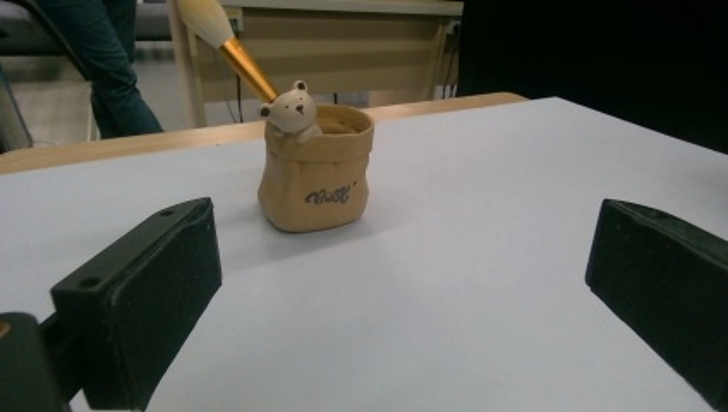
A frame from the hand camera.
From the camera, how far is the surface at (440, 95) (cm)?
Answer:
201.5 cm
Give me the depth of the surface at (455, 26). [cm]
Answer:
184.5 cm
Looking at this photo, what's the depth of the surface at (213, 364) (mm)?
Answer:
184 mm
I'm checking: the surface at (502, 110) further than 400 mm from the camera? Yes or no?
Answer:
Yes
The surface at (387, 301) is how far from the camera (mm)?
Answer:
230 mm
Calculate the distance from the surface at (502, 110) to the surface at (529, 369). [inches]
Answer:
18.3 in
